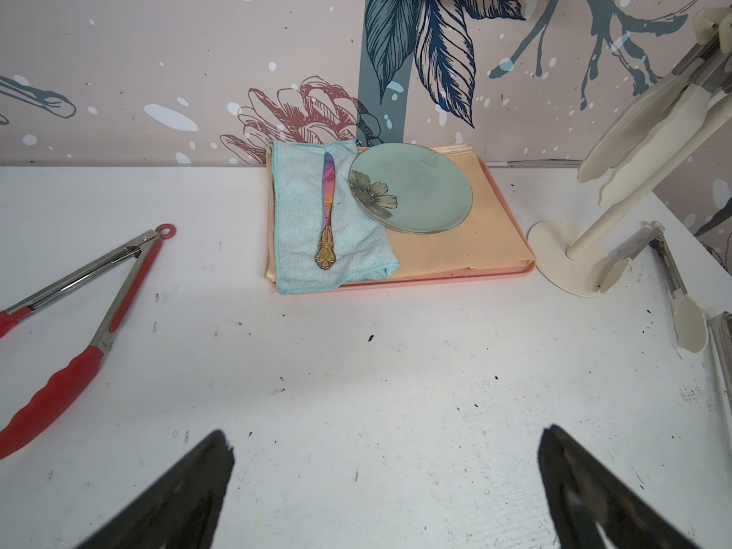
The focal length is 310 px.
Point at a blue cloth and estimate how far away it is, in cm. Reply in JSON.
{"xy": [361, 244], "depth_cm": 40.8}
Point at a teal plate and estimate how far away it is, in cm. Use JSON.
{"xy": [410, 187], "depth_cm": 50.3}
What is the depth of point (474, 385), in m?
0.350
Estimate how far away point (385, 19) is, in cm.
43.4
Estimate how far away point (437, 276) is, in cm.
41.9
